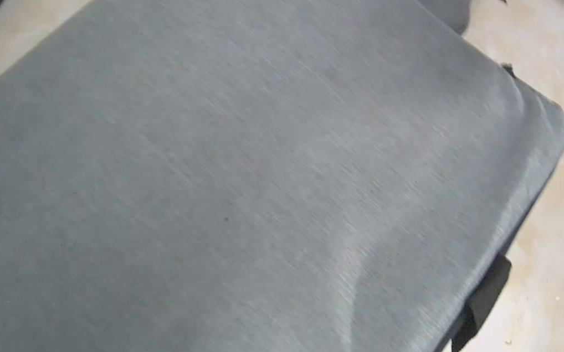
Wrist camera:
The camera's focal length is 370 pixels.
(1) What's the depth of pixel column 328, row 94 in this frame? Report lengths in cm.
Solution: Maybe 21.7 centimeters.
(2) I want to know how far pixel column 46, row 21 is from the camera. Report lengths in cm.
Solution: About 28.9 centimeters from the camera.
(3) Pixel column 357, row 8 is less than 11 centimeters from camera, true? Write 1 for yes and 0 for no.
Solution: 0
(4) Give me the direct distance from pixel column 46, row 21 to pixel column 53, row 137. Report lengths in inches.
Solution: 5.1 inches
